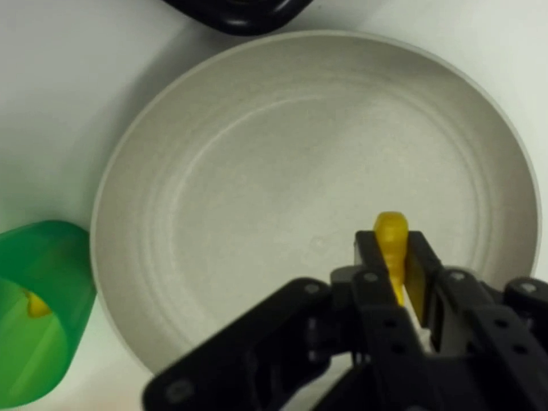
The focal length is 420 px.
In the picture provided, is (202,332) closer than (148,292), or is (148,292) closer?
(148,292)

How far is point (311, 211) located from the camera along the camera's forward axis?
25.3 cm

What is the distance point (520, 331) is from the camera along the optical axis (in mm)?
91

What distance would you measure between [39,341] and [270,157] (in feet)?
0.533

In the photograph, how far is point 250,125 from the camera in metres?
0.232

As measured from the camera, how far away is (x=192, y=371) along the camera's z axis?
9.1cm

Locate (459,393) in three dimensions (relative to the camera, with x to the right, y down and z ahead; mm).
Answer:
(37, 38, 82)

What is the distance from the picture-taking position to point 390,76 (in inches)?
8.52

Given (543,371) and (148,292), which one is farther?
(148,292)

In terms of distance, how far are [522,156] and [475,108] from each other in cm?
4.0

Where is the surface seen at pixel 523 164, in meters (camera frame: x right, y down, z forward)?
(0.143, -0.024, 0.229)

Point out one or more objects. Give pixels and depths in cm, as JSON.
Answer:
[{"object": "toy fries", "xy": [393, 228], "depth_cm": 15.6}]

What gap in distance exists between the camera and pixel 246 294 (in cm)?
27.3

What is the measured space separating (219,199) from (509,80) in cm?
18.2

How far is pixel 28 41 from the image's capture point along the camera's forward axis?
223 mm

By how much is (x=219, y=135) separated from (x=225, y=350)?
154 mm

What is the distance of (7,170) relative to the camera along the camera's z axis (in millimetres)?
248

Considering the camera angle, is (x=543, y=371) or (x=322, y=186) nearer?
(x=543, y=371)
